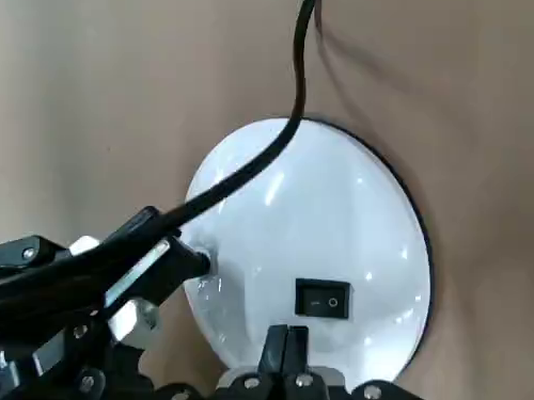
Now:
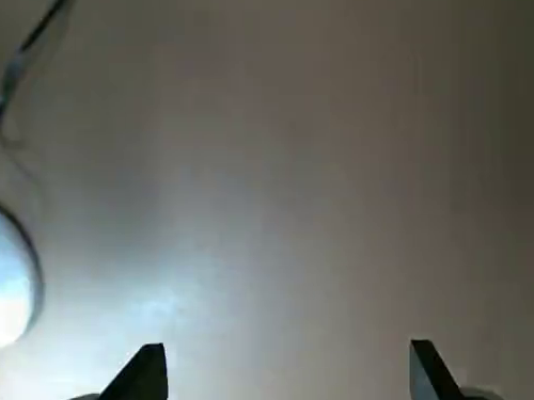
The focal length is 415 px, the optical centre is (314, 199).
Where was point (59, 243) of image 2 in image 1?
[466, 237]
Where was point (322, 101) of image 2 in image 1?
out of view
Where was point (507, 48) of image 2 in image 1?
out of view
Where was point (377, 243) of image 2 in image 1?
out of view
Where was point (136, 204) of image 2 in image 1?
out of view
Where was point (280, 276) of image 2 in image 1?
out of view
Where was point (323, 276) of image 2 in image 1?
out of view
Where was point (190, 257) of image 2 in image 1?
out of view
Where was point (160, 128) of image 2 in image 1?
out of view
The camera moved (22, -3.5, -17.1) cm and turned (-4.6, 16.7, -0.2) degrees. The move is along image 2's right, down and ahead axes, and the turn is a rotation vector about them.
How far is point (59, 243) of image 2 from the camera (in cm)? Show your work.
Match in image 1: (466, 237)
Lens distortion: small
Without the rotation = (466, 237) rotated by (4.6, -16.7, 0.2) degrees = (338, 202)
Parallax in x = 338 − 59 = 279 px
Pixels from centre = 338 − 314 = 24 px
Depth = (focal length × move right − pixels from centre × move ahead) ÷ parallax = (415 × 22 − 24 × (-17.1)) ÷ 279 = (9130 − (-410.4)) ÷ 279 = 9540.4 ÷ 279 = 34.2 cm
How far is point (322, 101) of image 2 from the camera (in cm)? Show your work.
Match in image 1: out of view, so can't triangulate
Estimated depth ≈ 25.9 cm
